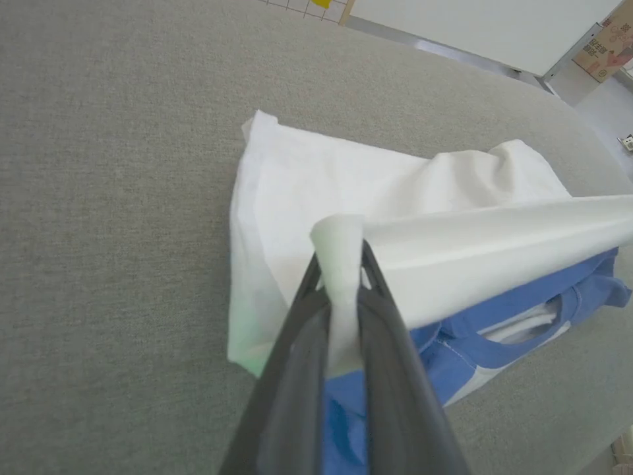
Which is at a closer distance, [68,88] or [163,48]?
[68,88]

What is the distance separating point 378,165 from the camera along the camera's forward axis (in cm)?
24.2

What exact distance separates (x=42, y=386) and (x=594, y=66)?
128.35 inches

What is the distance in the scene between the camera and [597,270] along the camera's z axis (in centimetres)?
26.2

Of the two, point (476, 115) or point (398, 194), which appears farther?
point (476, 115)

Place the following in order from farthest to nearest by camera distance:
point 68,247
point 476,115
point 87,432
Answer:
point 476,115 → point 68,247 → point 87,432

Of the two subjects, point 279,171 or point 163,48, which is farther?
point 163,48

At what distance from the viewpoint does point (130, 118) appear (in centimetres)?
19.8

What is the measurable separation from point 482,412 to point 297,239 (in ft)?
0.549

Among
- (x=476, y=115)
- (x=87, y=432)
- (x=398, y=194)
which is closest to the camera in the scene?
(x=87, y=432)

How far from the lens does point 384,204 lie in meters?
0.220

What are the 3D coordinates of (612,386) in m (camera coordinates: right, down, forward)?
(0.253, 0.128, 0.257)

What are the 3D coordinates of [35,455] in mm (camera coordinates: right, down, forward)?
(-110, 86, 126)

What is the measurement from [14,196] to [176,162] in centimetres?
7.8

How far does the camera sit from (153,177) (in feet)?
0.611

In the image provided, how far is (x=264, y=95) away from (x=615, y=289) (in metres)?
0.337

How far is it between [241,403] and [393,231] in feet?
0.360

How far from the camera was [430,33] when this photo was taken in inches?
43.90

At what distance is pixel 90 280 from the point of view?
0.155m

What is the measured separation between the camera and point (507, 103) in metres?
0.429

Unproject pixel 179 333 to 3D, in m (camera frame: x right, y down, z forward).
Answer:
(-0.066, 0.046, 0.160)

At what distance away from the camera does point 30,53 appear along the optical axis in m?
0.197

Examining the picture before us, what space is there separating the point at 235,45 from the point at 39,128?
0.532 ft
